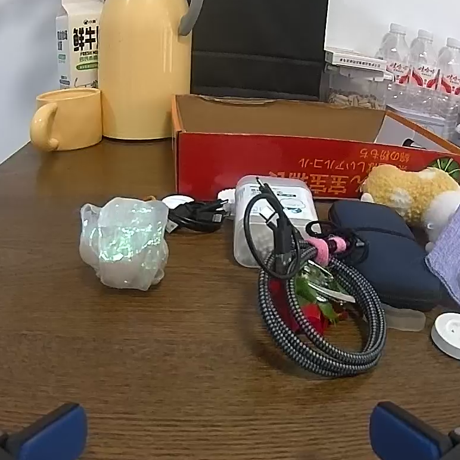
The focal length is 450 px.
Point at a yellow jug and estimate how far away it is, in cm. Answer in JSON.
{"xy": [148, 18], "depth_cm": 51.8}
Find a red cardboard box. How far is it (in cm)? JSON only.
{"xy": [224, 139], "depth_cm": 39.6}
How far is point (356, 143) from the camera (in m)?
0.41
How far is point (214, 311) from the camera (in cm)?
29.2
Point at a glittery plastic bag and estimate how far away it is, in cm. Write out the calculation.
Location: (121, 236)
Edges: (80, 242), (166, 244)
Span in the image = √((166 − 80)² + (244 − 242)²) = 86 px
Physical span ≈ 5.6 cm
Depth = focal length × physical span ÷ span in the image = 450 × 5.6 ÷ 86 = 29.3 cm
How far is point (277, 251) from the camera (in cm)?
25.7
